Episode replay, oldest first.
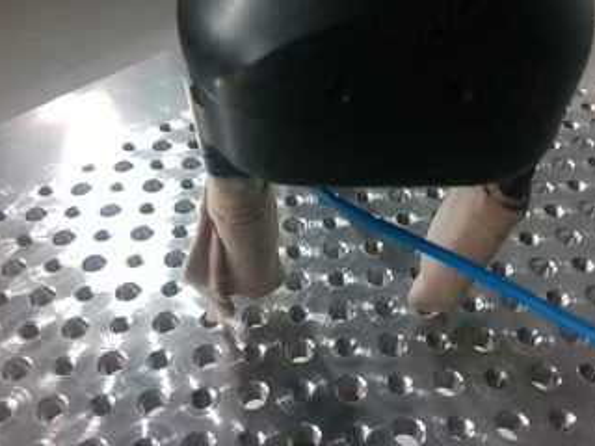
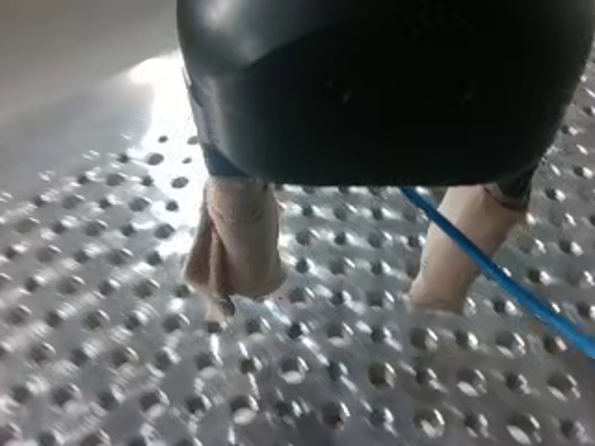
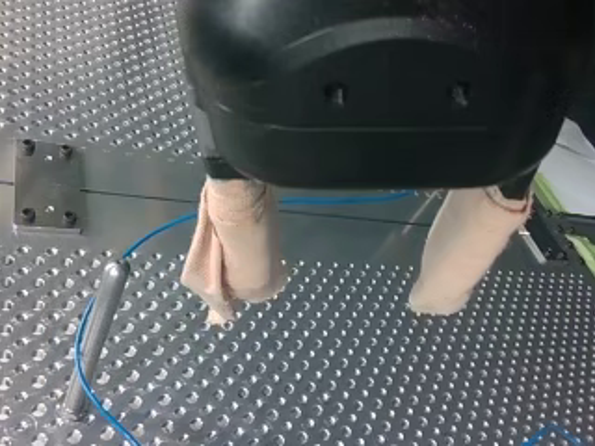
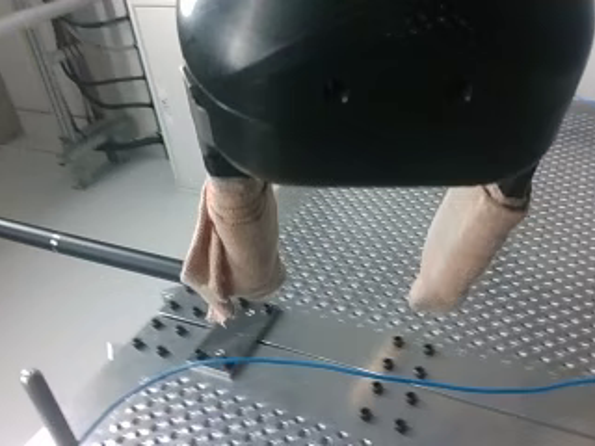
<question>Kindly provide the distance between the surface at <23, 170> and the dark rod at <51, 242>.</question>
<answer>around 193.2 centimeters</answer>
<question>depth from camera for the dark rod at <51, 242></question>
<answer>around 80.9 centimeters</answer>
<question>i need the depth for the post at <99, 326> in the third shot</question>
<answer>around 30.1 centimeters</answer>
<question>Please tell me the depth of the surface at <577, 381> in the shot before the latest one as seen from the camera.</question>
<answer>around 60.8 centimeters</answer>
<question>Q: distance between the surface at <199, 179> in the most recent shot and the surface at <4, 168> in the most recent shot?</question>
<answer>around 100.0 centimeters</answer>
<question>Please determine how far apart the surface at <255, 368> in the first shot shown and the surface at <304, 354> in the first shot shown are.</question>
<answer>around 1.5 centimeters</answer>
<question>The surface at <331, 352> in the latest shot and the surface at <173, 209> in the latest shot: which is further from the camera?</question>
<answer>the surface at <173, 209> in the latest shot</answer>
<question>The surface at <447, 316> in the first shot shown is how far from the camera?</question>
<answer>around 17.9 centimeters</answer>
